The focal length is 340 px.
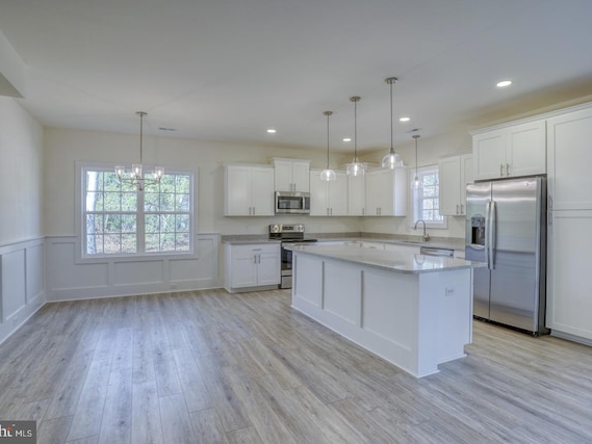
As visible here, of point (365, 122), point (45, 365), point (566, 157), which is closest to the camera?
point (45, 365)

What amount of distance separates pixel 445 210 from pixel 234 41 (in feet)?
13.3

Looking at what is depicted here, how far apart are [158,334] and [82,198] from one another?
9.75 feet

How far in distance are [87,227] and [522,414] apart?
5.96 metres

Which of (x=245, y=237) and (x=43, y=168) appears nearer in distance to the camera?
(x=43, y=168)

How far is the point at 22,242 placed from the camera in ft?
13.8

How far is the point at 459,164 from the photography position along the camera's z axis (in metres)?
5.05

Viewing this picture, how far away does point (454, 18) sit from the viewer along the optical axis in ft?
7.65

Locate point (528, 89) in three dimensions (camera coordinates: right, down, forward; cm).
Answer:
(250, -142, 361)

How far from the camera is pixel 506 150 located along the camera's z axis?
13.4 ft

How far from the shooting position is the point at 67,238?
5283mm

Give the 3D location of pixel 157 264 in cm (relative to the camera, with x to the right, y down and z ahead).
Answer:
(-238, 74, 580)

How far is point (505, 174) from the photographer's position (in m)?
4.09

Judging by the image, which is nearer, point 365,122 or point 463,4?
point 463,4

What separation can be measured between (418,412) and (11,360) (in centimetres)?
356

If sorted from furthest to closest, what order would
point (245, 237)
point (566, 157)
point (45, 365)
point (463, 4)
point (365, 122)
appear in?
point (245, 237) → point (365, 122) → point (566, 157) → point (45, 365) → point (463, 4)

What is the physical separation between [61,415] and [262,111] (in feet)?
12.0

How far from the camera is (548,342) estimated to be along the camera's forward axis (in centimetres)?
355

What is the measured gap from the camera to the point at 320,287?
13.6 ft

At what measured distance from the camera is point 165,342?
354 cm

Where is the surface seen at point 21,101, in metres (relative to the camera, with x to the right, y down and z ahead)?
(-3.28, -1.44, 4.03)

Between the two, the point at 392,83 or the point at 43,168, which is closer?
the point at 392,83

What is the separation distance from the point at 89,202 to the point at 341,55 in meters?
4.67
